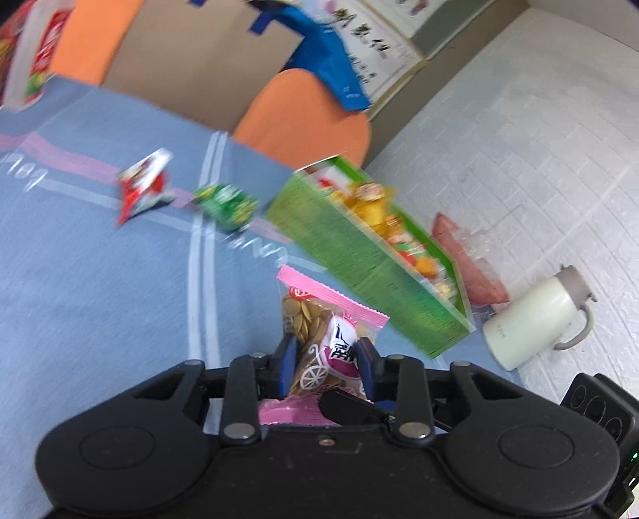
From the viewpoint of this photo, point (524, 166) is 662 millimetres away.
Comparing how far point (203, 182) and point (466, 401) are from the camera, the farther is point (203, 182).
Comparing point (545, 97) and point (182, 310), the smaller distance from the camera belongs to point (182, 310).
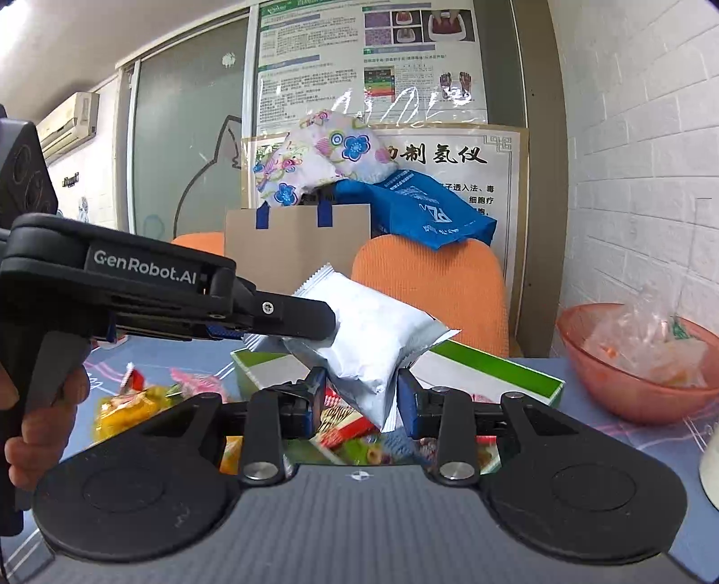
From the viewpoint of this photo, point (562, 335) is 313 millimetres away.
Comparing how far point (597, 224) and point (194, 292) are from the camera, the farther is point (597, 224).
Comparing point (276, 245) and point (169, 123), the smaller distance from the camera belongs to point (276, 245).
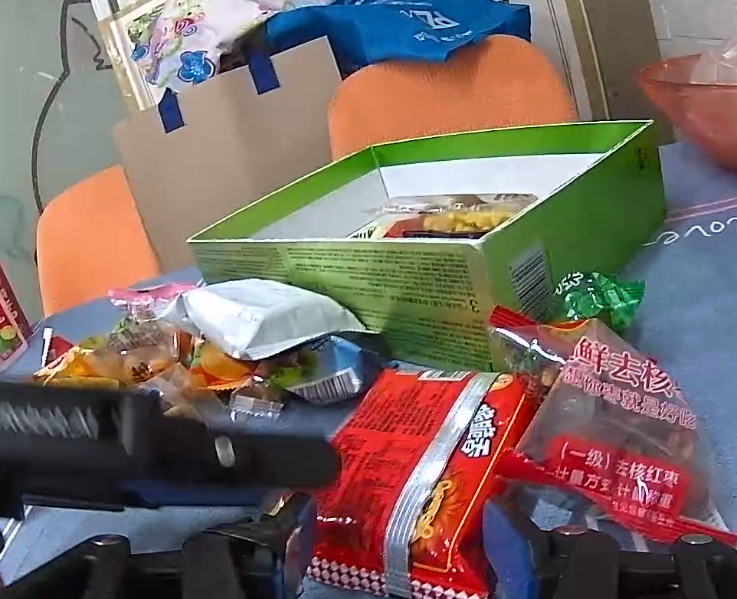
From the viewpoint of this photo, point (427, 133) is 760 millimetres away.
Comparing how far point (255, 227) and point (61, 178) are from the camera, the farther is point (61, 178).
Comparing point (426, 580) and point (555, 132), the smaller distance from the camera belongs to point (426, 580).
